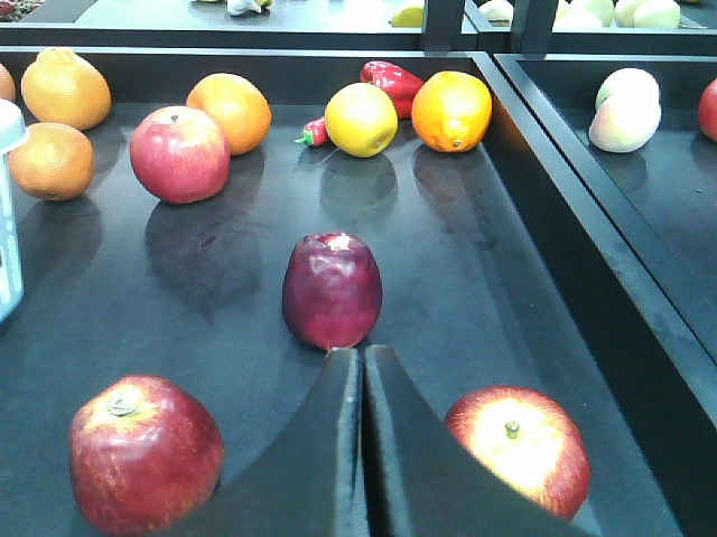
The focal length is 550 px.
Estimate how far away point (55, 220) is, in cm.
55.0
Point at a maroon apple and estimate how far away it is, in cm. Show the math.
Pixel: (332, 293)
Edge pixels: (282, 290), (381, 290)
Span in the image = 381 − 282 = 99 px
Physical span ≈ 7.1 cm
Distance = focal length × physical span / span in the image = 550 × 7.1 / 99 = 39.4 cm
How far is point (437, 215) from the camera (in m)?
0.58
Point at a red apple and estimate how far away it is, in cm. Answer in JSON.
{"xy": [146, 441], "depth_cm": 27.0}
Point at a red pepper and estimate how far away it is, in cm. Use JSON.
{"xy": [399, 83], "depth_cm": 72.7}
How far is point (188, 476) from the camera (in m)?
0.28
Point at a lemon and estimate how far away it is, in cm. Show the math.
Pixel: (362, 118)
Edge pixels: (341, 90), (381, 150)
Span in the image = √((381 − 341)² + (150 − 90)²) = 72 px
Physical span ≈ 8.3 cm
Distance = focal length × physical span / span in the image = 550 × 8.3 / 72 = 63.4 cm
